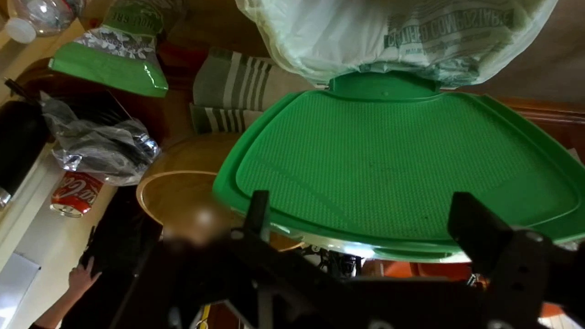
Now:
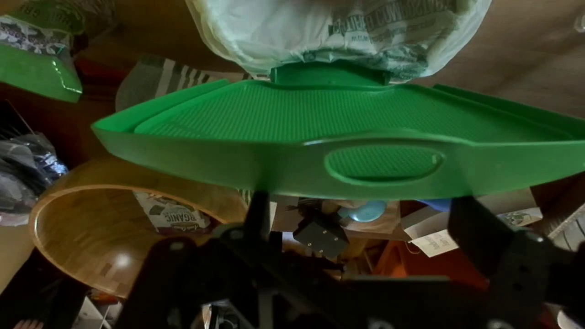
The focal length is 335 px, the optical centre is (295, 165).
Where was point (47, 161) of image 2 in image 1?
[142, 139]
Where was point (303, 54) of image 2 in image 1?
[359, 66]
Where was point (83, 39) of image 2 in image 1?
[163, 36]
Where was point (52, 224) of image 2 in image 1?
[152, 191]
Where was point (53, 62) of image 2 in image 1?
[144, 66]
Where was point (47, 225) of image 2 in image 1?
[149, 192]
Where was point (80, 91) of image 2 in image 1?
[167, 88]
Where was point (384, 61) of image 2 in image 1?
[435, 73]
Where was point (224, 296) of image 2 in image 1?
on the gripper
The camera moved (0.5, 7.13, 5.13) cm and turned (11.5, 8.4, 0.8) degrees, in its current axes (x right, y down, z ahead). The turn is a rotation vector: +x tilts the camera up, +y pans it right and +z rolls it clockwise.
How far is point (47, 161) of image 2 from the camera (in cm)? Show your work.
Same point in image 1: (142, 139)
Lens distortion: small
Corrected for the turn = (142, 139) rotated by (-11.5, -8.4, -0.8) degrees = (77, 210)
Disparity in y = 210 - 161 = 49 px
Pixels from centre = 210 - 165 = 45 px
Depth = (focal length × move down - pixels from centre × move ahead) / disparity = (335 × 7.13 - 45 × 5.13) / 49 = (2388.55 - 230.85) / 49 = 2157.7 / 49 = 44.0 cm
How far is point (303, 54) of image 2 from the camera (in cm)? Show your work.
Same point in image 1: (359, 66)
Lens distortion: small
Corrected for the turn = (359, 66) rotated by (-11.5, -8.4, -0.8) degrees = (307, 137)
Disparity in y = 137 - 54 = 83 px
Pixels from centre = 137 - 165 = -28 px
Depth = (focal length × move down - pixels from centre × move ahead) / disparity = (335 × 7.13 - (-28) × 5.13) / 83 = (2388.55 - (-143.64)) / 83 = 2532.19 / 83 = 30.5 cm
